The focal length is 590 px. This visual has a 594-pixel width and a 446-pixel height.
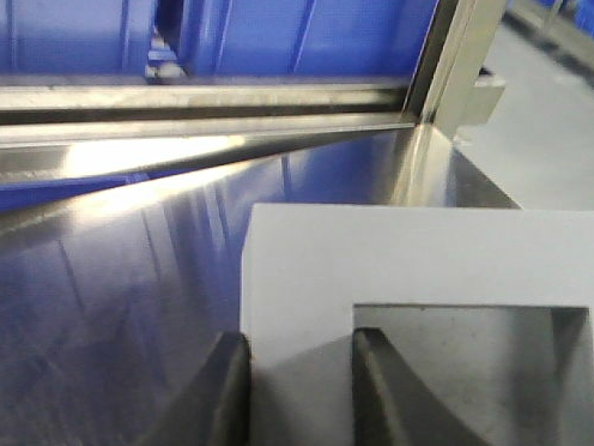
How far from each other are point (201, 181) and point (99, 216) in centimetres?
10.5

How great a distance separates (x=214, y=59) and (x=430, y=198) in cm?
27.9

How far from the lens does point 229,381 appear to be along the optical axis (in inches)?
3.70

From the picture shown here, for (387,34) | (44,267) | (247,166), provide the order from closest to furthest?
1. (44,267)
2. (247,166)
3. (387,34)

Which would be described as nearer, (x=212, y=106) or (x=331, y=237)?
(x=331, y=237)

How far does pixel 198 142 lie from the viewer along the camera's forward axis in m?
0.60

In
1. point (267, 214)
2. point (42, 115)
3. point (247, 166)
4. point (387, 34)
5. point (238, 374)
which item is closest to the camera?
point (238, 374)

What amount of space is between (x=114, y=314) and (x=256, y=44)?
1.173 feet

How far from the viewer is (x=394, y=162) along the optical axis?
2.155 feet

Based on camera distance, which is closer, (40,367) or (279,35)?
(40,367)

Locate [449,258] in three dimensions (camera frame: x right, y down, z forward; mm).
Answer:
(33, 8, 126)

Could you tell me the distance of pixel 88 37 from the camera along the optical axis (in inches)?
22.52

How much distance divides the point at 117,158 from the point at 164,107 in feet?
0.24

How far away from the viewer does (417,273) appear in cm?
12.5

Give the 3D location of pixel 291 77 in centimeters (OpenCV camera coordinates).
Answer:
(-0.6, -16.6, 67.4)

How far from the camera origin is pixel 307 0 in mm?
653

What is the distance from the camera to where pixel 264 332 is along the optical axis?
0.12m

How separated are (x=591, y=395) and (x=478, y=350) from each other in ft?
0.08

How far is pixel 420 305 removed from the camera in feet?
0.41

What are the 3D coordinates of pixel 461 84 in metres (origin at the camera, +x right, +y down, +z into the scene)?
(0.199, -0.167, 0.717)

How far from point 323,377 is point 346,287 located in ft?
0.06

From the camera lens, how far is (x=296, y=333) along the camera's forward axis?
119mm

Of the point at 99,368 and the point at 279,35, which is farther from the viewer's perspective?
the point at 279,35
